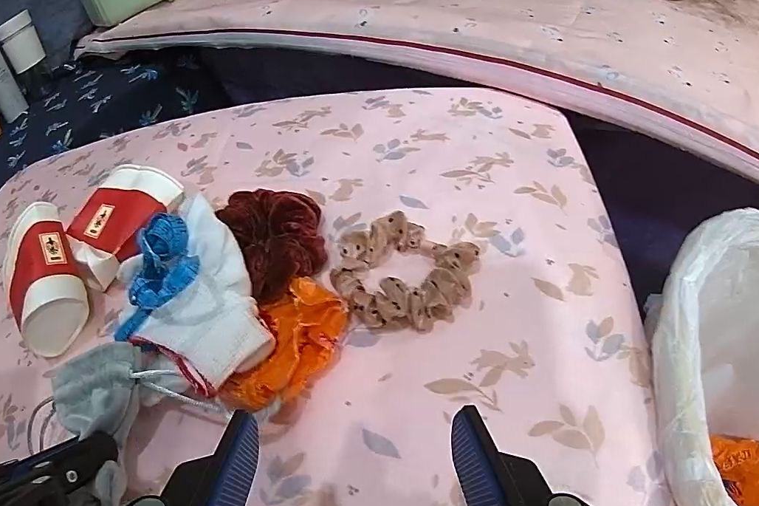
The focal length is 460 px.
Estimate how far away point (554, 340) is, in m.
0.21
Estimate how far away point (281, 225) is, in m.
0.25
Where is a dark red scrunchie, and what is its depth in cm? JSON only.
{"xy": [275, 225], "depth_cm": 25.4}
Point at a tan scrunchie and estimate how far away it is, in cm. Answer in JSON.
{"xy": [398, 306], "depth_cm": 22.4}
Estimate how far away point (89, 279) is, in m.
0.27
